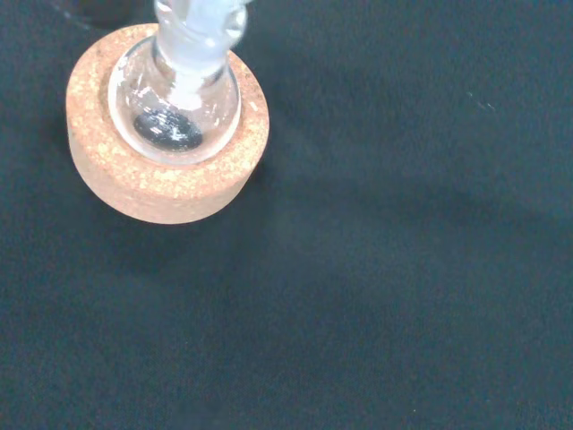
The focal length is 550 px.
Input: Camera distance of the surface at (407, 217)?
Output: 269 mm
Input: I'd like the distance from the camera to the surface at (228, 18).
Output: 171 mm
Input: How far apart, point to point, are the surface at (500, 360) and the surface at (407, 217)?
Output: 79 mm
Input: What's the depth to the surface at (440, 326)?
Output: 253 mm
Input: 100 mm: is the surface at (266, 363) farther than that from the camera? Reply YES or NO.
Output: YES
